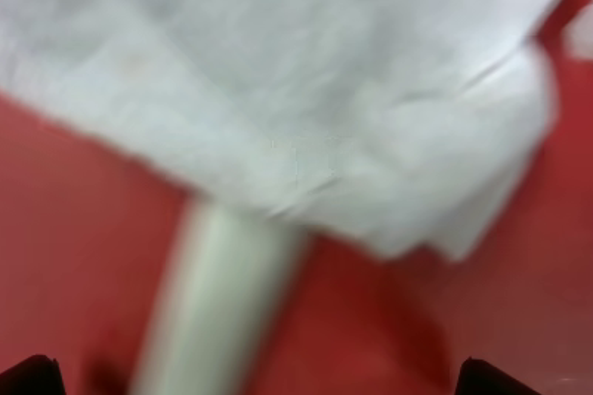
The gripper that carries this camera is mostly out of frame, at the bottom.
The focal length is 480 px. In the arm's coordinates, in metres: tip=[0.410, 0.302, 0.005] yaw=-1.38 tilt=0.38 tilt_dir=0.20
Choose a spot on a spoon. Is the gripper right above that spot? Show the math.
Spoon: pixel (209, 327)
Going straight down, the gripper lands at: (255, 361)
Error right in the image ≈ -0.010 m
Error up in the image ≈ 0.008 m
Image right, in the arm's axes = (cos(yaw), sin(yaw)) = (cos(-1.38), sin(-1.38)) = (0.190, -0.982)
Image up, in the arm's axes = (-sin(yaw), cos(yaw)) = (0.982, 0.190)
Move = error right * image right + error up * image up = -0.010 * (0.190, -0.982) + 0.008 * (0.982, 0.190) = (0.006, 0.011) m
Target = tip + move = (0.410, 0.302) + (0.006, 0.011) = (0.416, 0.313) m
Length of the move = sqrt(0.006^2 + 0.011^2) = 0.013 m
Lined up (within 0.02 m)? 0.013 < 0.02, so yes
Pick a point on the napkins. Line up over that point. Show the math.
Napkins: pixel (229, 74)
Going straight down, the gripper lands at: (255, 361)
Error right in the image ≈ -0.003 m
Error up in the image ≈ 0.055 m
Image right, in the arm's axes = (cos(yaw), sin(yaw)) = (cos(-1.38), sin(-1.38)) = (0.190, -0.982)
Image up, in the arm's axes = (-sin(yaw), cos(yaw)) = (0.982, 0.190)
Move = error right * image right + error up * image up = -0.003 * (0.190, -0.982) + 0.055 * (0.982, 0.190) = (0.053, 0.013) m
Target = tip + move = (0.410, 0.302) + (0.053, 0.013) = (0.463, 0.315) m
Length of the move = sqrt(0.053^2 + 0.013^2) = 0.055 m
Lined up before moving (within 0.02 m)? 0.055 >= 0.02, so no
